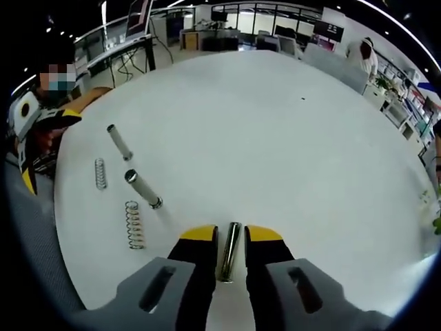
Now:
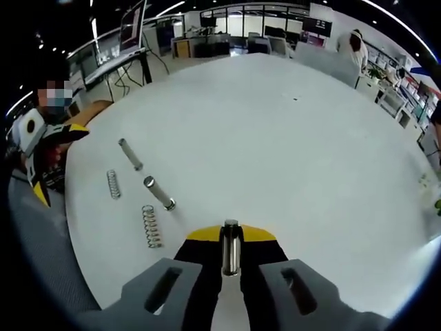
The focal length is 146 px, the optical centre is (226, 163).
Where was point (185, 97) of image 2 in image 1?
[187, 87]
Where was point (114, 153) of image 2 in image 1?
[105, 140]
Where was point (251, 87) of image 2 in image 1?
[257, 82]
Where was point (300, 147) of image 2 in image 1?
[306, 151]
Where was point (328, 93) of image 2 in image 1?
[336, 97]
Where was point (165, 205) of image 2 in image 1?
[150, 203]
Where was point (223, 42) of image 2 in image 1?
[232, 37]
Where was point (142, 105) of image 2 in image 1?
[141, 92]
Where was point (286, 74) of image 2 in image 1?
[295, 73]
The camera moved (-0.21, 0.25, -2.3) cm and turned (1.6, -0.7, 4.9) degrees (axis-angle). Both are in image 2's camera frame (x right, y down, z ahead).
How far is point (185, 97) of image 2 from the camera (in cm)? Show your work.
In image 1: (187, 87)
Lens distortion: too large to triangulate
Depth by eye ≈ 34.9 cm
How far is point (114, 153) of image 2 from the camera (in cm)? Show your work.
In image 1: (105, 140)
Lens distortion: too large to triangulate
Depth by eye ≈ 23.2 cm
